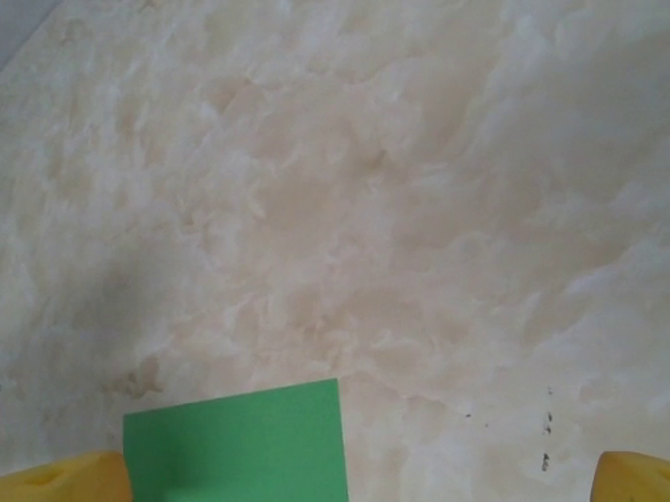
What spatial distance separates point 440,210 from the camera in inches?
9.15

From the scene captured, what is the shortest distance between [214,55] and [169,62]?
6.0 cm

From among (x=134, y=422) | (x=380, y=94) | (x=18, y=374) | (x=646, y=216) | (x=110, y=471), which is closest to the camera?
(x=110, y=471)

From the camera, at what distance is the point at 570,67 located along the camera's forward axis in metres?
0.206

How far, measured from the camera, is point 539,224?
20.2 cm

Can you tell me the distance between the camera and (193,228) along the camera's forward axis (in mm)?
353

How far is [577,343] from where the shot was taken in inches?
7.23

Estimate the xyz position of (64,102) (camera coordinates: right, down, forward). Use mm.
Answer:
(-268, -147, 539)

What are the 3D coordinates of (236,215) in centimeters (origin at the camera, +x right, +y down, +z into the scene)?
(-6.0, -2.1, 32.6)

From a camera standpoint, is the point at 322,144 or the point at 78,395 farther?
the point at 78,395

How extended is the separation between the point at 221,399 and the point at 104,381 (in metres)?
0.137

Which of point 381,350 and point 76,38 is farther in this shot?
point 76,38

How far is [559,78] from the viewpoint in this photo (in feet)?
0.683

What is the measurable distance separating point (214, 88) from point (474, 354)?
259mm

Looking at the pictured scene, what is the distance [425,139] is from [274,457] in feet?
0.576

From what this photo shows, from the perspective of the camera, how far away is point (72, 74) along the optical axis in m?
0.536

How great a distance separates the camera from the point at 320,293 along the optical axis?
0.881 ft

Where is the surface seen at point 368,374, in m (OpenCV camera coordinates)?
(0.015, 0.057, 0.239)

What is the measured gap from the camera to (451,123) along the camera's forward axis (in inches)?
9.35

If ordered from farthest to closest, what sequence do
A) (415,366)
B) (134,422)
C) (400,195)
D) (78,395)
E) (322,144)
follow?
(78,395) > (134,422) > (322,144) > (400,195) > (415,366)

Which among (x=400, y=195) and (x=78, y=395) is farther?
(x=78, y=395)

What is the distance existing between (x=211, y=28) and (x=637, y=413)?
356 mm

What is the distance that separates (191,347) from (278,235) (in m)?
0.096
